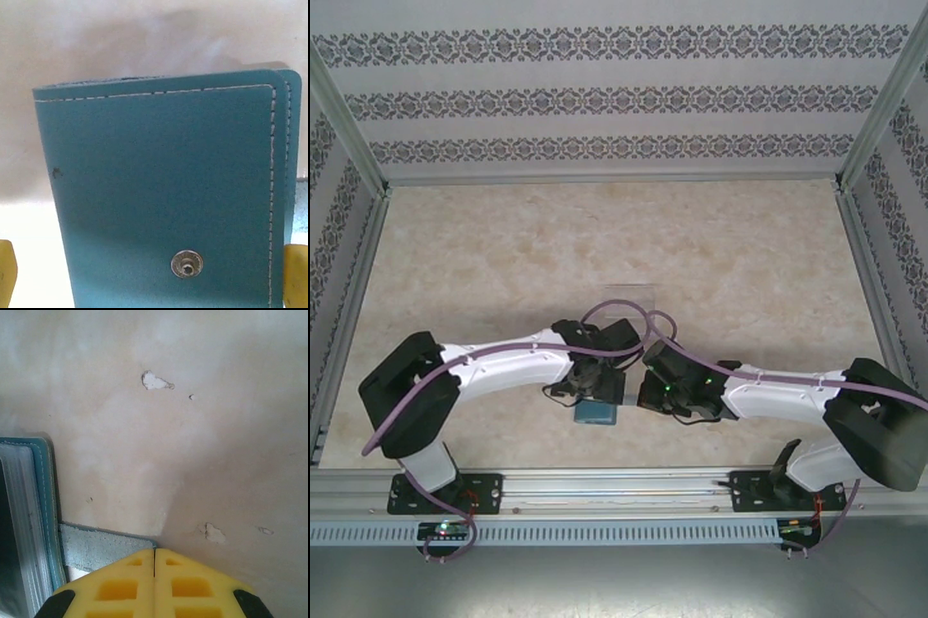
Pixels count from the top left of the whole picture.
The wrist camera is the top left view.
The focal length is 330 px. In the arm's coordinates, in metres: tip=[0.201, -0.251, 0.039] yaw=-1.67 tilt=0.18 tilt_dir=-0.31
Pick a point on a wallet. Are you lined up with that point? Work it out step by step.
Wallet: pixel (158, 171)
Spot straight below the gripper: (147, 258)
Gap right in the image ≈ 0.003 m
Gap up in the image ≈ 0.027 m
Image right, in the arm's axes = (cos(yaw), sin(yaw)) = (cos(-1.67), sin(-1.67)) = (-0.099, -0.995)
Image up, in the arm's axes = (-sin(yaw), cos(yaw)) = (0.995, -0.099)
Move = gap right * image right + gap up * image up = 0.003 * (-0.099, -0.995) + 0.027 * (0.995, -0.099) = (0.027, -0.006) m
New position = tip + move = (0.201, -0.251) + (0.027, -0.006) = (0.228, -0.257) m
Length of the move = sqrt(0.027^2 + (-0.006)^2) = 0.028 m
Lined up (within 0.02 m)? 0.028 >= 0.02, so no
